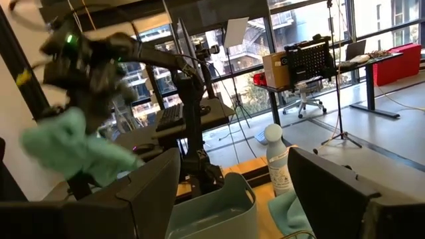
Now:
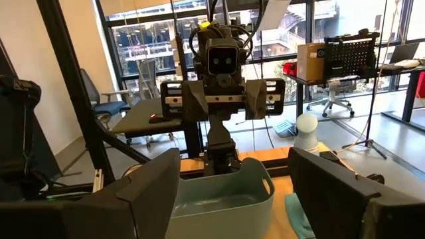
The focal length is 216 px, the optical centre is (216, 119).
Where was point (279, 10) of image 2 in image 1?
[239, 28]
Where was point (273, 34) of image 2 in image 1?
[240, 48]
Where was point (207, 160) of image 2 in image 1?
[193, 181]
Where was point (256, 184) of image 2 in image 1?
[241, 195]
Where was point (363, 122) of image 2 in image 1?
[335, 117]
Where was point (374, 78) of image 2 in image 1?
[335, 76]
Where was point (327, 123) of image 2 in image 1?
[304, 124]
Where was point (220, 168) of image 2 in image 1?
[206, 187]
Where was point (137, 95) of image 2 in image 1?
[115, 128]
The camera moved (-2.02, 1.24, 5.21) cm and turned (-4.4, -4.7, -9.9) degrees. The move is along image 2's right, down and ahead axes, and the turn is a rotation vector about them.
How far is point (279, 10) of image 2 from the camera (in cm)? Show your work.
Same point in image 1: (239, 28)
Lens distortion: small
Corrected for the turn = (239, 28) rotated by (4.4, 4.7, 9.9) degrees = (276, 13)
Shift in x = 276 − 279 = -3 px, too small to triangulate
Depth ≈ 299.1 cm
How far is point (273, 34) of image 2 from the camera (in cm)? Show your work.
Same point in image 1: (240, 48)
Lens distortion: small
Corrected for the turn = (240, 48) rotated by (4.4, 4.7, 9.9) degrees = (273, 35)
Shift in y = 35 − 34 = 1 px, too small to triangulate
Depth ≈ 338.2 cm
